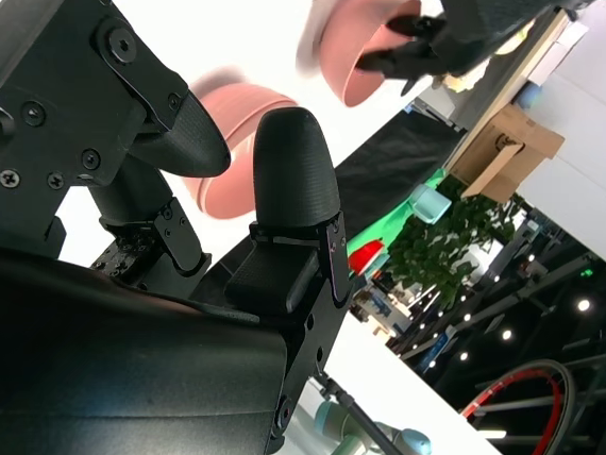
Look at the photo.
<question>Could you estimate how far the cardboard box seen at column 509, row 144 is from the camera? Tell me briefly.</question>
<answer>Approximately 6.3 feet.</answer>
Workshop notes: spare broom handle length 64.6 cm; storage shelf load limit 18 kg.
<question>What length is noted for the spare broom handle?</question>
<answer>64.6 cm</answer>
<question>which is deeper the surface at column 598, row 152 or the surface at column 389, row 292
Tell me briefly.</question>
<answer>The surface at column 389, row 292, it's more distant.</answer>
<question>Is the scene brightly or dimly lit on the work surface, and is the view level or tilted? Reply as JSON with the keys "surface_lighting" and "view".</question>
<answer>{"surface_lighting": "bright", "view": "tilted"}</answer>
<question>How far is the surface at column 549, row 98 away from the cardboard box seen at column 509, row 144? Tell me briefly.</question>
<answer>Roughly 1.0 feet.</answer>
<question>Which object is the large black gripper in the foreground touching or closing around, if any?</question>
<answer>A pink bowl</answer>
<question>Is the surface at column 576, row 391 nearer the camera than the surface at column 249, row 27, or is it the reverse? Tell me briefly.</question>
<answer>It's the surface at column 249, row 27.</answer>
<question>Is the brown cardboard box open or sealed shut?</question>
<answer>The cardboard box is open, with a flap sticking out.</answer>
